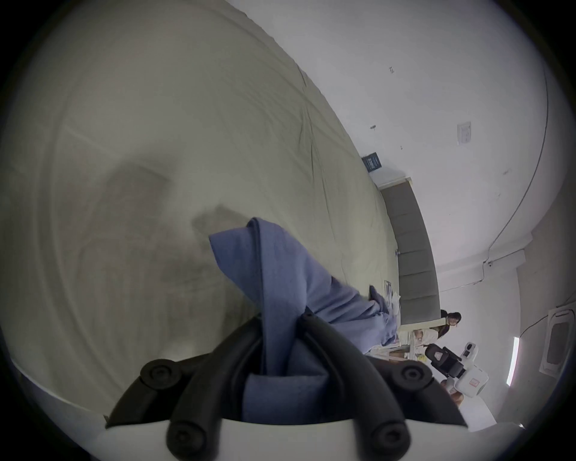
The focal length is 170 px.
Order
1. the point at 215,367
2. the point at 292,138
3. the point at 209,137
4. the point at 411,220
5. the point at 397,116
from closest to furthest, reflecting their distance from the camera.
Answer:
the point at 215,367, the point at 209,137, the point at 292,138, the point at 397,116, the point at 411,220

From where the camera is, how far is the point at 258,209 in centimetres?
15.4

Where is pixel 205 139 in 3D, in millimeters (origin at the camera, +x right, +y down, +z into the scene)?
(-69, -76, 118)

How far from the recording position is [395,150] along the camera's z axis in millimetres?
1078

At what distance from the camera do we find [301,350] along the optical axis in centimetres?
7.4

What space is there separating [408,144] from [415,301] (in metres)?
1.137

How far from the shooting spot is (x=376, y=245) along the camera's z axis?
1.965 feet

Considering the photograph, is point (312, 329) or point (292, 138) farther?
point (292, 138)

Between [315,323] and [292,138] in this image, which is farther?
[292,138]

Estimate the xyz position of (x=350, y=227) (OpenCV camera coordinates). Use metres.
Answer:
(0.141, -0.008, 0.373)

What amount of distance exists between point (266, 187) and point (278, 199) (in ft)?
0.066

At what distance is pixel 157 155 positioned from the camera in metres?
0.086

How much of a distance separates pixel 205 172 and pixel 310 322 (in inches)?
4.82

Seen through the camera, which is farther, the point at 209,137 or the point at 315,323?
the point at 209,137

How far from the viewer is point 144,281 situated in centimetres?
7.1

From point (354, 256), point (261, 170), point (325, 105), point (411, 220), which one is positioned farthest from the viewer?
point (411, 220)

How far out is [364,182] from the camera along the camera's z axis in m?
0.733

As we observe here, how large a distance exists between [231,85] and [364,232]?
0.491 metres

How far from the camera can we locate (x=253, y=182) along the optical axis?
156 millimetres

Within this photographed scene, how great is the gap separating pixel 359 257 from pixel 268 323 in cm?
35.6

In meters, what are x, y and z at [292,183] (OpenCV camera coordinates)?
(0.005, -0.062, 0.216)

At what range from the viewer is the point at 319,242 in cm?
23.9

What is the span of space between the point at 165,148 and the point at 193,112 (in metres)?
0.051
